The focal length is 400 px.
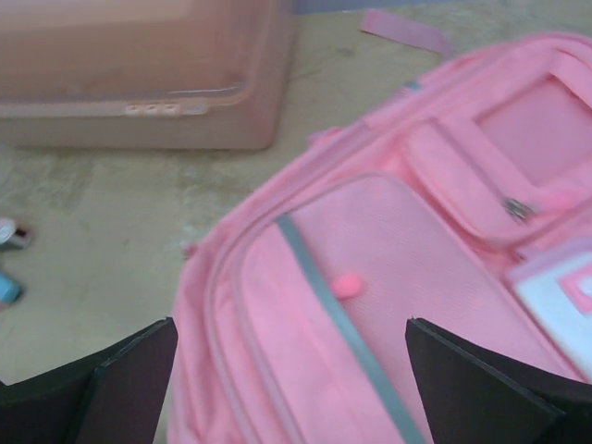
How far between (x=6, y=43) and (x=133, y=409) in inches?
14.80

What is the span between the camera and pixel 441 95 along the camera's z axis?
0.320 meters

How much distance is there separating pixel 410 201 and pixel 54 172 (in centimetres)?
47.7

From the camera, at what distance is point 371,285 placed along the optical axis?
253mm

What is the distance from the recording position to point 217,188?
0.457 m

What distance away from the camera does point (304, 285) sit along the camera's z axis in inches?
10.19

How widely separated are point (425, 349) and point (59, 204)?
513mm

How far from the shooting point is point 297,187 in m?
0.300

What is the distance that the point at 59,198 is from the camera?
51.0cm

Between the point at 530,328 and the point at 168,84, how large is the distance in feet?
1.084

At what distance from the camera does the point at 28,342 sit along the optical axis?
17.29 inches

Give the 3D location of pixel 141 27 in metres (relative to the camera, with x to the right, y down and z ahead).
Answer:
(-0.117, -0.147, 0.303)

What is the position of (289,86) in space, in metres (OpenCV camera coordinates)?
(-0.009, -0.165, 0.490)

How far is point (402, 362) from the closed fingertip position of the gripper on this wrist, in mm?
114

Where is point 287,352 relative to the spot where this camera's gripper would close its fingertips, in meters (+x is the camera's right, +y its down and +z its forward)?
(-0.004, 0.042, 0.098)

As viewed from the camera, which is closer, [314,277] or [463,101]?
[314,277]

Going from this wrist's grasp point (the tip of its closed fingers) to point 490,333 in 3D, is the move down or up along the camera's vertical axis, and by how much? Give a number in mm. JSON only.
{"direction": "down", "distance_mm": 26}

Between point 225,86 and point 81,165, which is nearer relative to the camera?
point 225,86

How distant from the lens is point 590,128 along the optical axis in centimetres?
29.5

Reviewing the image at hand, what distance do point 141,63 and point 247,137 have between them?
0.410 ft

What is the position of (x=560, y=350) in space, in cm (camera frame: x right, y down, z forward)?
(14.8, 7.2, 22.1)

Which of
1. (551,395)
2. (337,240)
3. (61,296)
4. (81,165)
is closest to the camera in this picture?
(551,395)

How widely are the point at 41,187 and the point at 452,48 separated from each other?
0.539 metres

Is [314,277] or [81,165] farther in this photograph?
[81,165]

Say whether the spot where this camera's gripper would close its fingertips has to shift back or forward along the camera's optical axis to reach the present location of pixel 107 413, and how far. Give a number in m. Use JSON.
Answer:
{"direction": "back", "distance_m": 0.056}

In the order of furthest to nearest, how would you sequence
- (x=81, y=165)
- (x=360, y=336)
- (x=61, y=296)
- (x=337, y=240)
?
(x=81, y=165)
(x=61, y=296)
(x=337, y=240)
(x=360, y=336)

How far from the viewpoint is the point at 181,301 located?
0.285m
